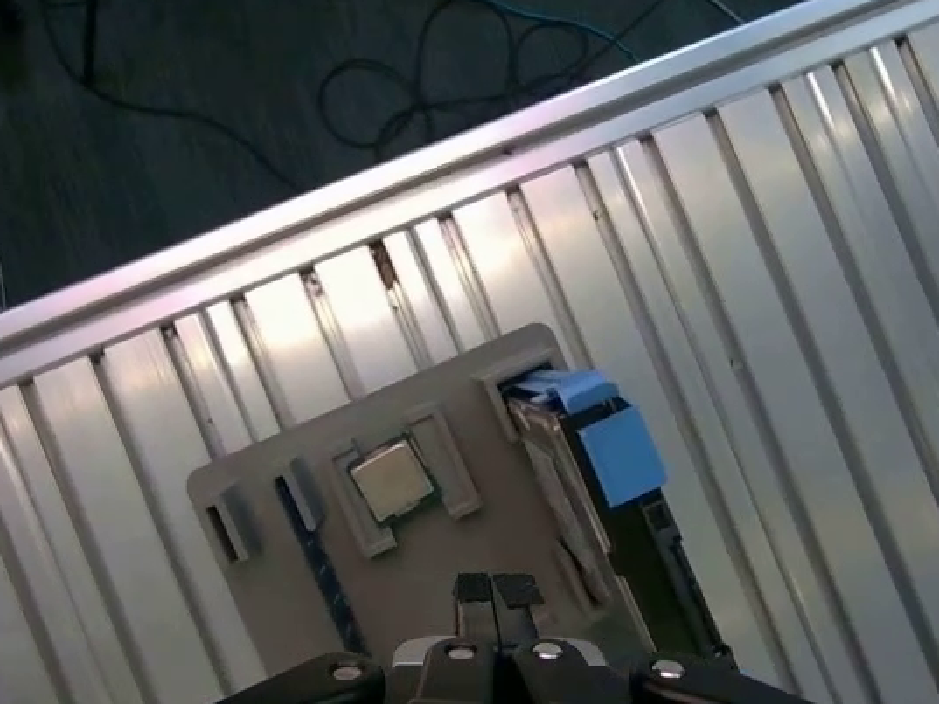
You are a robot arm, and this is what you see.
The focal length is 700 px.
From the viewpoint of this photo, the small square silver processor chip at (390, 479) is 34.9 cm away.
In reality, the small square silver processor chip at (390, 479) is 3.3 cm wide.
